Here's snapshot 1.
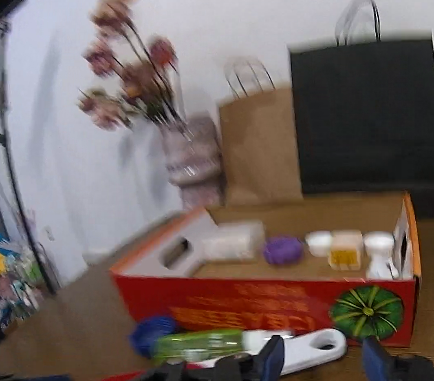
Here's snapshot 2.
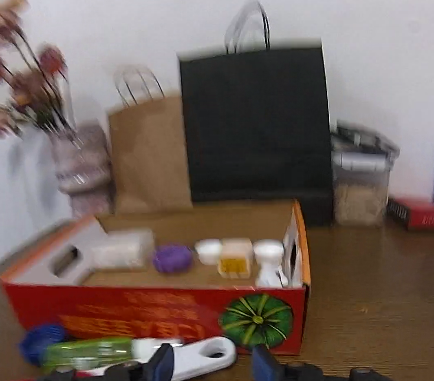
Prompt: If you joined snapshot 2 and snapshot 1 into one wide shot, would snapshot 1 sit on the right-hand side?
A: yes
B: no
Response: B

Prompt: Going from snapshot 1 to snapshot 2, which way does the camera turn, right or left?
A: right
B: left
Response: A

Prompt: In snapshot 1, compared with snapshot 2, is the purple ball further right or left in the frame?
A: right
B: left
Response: A

